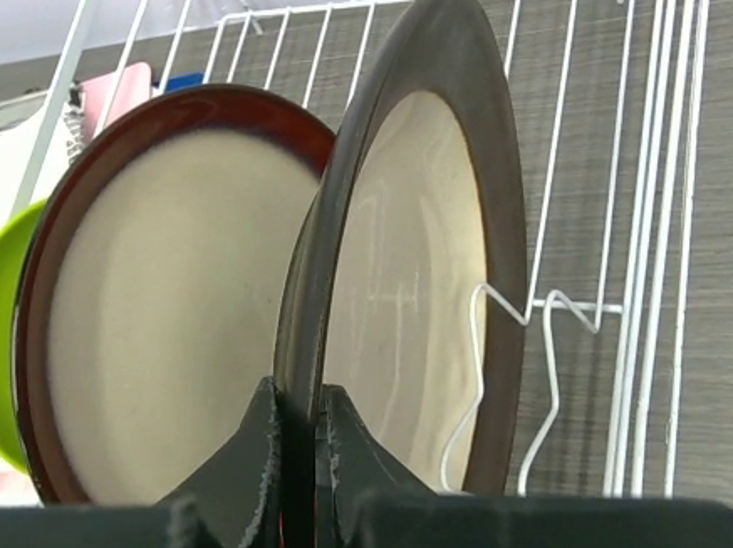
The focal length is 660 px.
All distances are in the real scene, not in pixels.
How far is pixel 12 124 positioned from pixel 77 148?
0.287ft

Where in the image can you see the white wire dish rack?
[639, 166]

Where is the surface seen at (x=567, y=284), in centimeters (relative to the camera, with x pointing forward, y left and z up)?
(33.4, -9.9, -0.6)

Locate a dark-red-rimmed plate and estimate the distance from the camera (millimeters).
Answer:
[170, 317], 236 millimeters

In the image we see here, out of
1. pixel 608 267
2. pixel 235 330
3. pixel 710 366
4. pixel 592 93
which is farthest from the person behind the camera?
pixel 592 93

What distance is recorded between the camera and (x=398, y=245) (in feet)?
0.683

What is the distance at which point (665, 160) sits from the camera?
34.1 cm

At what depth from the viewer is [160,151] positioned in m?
0.234

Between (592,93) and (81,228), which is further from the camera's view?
(592,93)

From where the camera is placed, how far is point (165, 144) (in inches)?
9.27

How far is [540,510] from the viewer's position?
0.114 ft

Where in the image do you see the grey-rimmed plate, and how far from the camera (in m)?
[430, 250], 0.230 m

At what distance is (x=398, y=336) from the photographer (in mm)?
212

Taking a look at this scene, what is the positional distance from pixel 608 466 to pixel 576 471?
0.014m

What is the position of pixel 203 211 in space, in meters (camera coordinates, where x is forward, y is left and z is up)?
(0.250, 0.062, 0.023)

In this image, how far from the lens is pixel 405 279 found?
21.4 cm

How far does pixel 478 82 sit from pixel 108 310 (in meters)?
0.145

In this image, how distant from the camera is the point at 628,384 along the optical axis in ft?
1.005

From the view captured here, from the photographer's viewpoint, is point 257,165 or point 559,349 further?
point 559,349

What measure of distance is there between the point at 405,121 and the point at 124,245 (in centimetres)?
10.3
